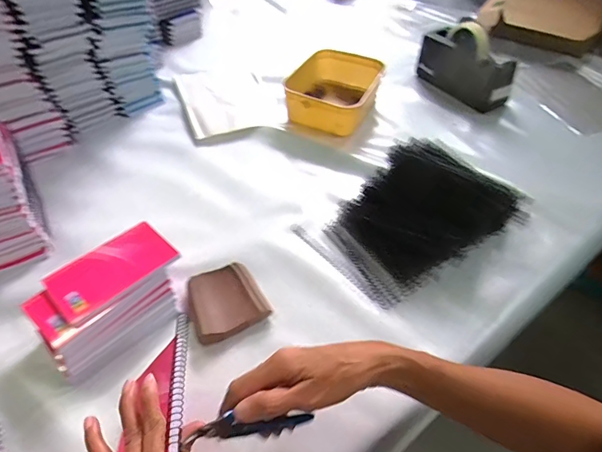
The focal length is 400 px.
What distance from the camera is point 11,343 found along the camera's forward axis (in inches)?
18.12

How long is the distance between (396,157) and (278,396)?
373 millimetres

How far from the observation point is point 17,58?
0.594 m

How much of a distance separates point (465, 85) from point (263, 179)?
1.752 ft

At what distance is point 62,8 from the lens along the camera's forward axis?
0.611m

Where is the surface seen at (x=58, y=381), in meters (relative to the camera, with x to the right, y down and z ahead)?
(-0.263, 0.169, 0.428)

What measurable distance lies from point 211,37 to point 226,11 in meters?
0.100

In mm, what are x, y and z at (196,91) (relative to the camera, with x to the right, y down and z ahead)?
(-222, -284, 838)

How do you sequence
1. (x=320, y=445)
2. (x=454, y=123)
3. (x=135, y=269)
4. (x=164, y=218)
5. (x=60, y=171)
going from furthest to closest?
(x=454, y=123) → (x=60, y=171) → (x=164, y=218) → (x=135, y=269) → (x=320, y=445)

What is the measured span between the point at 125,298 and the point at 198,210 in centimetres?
19.8

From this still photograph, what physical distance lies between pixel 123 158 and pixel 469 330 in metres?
0.615

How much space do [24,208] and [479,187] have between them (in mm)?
567

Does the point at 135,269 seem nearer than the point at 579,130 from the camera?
Yes

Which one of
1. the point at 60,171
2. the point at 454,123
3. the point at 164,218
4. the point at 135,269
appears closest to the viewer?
the point at 135,269

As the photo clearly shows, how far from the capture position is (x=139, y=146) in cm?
72.8

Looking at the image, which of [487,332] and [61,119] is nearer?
[487,332]

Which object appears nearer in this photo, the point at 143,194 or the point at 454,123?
the point at 143,194

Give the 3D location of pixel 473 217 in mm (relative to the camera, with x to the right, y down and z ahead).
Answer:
(226, -12, 518)

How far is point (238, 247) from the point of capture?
550 mm

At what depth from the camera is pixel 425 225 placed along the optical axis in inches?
20.29

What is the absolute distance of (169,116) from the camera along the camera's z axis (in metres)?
0.790

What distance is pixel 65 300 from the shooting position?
42.5cm

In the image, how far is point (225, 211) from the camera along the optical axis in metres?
0.602
